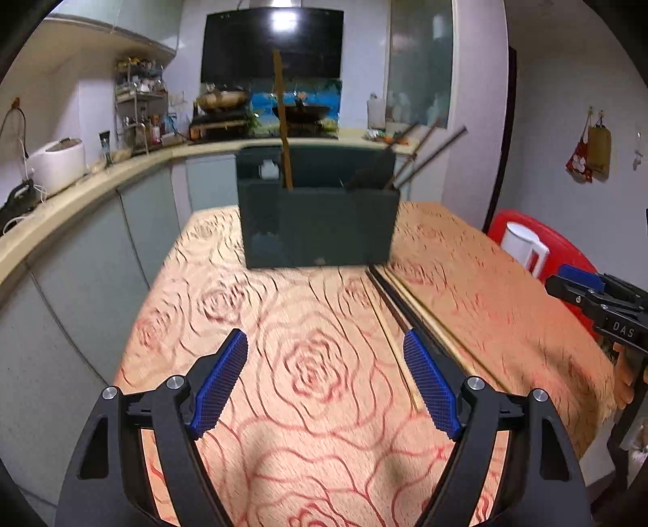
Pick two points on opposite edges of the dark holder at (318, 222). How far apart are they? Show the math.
Physical size ≈ 16.2 cm
Edge pixels: (317, 146), (320, 265)
Size in the image = √((320 - 317)² + (265 - 146)²) = 119 px
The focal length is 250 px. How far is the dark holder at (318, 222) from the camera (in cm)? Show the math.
Depth = focal length · physical size / size in the image = 250 · 16.2 / 119 = 34.0 cm
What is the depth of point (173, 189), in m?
1.015
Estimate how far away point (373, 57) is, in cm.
119.4
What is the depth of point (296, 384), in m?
0.201
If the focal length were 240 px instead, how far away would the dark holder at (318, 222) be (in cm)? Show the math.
Depth = focal length · physical size / size in the image = 240 · 16.2 / 119 = 32.7 cm
